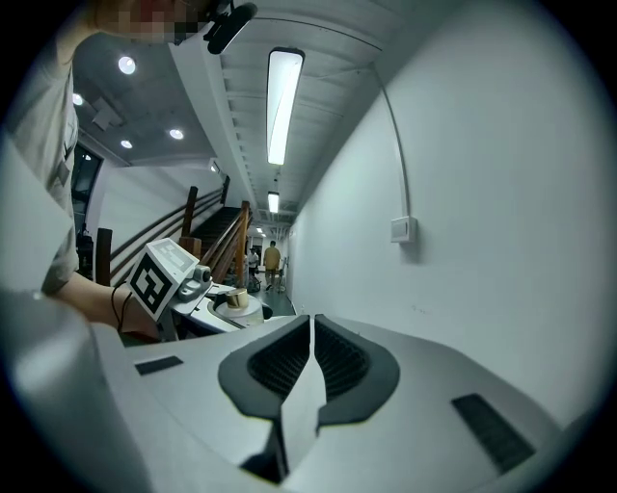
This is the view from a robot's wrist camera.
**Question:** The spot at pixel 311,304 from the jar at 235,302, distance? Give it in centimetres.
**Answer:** Looks like 166.7 centimetres.

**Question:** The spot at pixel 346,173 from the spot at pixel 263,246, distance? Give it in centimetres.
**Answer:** Looks like 397.8 centimetres.

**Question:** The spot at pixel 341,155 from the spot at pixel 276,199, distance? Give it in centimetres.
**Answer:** Looks like 193.0 centimetres.

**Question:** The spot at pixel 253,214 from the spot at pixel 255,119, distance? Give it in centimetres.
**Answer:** Looks like 307.7 centimetres.

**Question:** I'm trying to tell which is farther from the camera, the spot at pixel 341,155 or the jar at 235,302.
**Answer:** the spot at pixel 341,155

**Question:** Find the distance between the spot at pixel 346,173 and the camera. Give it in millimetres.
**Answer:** About 1036 millimetres from the camera.

